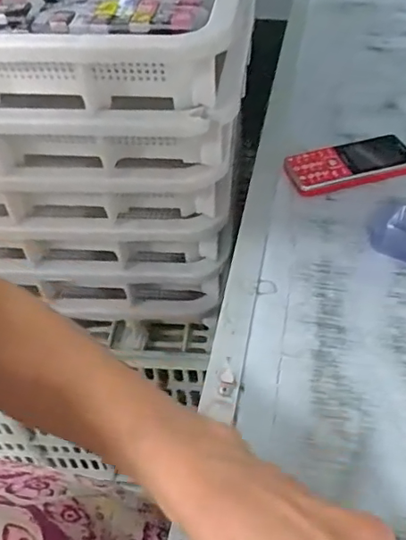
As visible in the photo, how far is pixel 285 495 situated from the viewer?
0.777ft

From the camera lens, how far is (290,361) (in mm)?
381

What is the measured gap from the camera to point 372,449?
13.03 inches

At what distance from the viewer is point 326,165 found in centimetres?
50.2

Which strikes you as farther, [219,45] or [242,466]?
[219,45]

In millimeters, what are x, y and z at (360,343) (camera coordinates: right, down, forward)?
(115, 54, 387)

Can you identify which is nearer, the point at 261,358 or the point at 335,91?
the point at 261,358

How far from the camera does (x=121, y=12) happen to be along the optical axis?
0.451 metres

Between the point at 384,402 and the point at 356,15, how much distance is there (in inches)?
24.75

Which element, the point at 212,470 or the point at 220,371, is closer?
the point at 212,470

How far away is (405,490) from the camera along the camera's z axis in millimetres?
312

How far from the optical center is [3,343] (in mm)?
301

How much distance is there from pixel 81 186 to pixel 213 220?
0.428 feet

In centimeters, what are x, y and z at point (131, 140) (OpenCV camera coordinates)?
(-6.3, -11.5, 47.7)

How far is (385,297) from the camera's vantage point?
1.353ft

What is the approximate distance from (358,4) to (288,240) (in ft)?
1.683

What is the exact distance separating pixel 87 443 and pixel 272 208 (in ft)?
0.906

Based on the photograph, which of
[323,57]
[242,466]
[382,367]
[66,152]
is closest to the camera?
[242,466]

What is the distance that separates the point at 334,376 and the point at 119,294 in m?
0.343

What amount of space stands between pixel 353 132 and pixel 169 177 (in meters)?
0.214

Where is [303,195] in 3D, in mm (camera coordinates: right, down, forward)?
(94, -70, 495)

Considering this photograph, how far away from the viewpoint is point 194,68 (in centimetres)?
41.5

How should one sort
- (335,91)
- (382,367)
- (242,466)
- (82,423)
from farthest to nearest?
(335,91), (382,367), (82,423), (242,466)
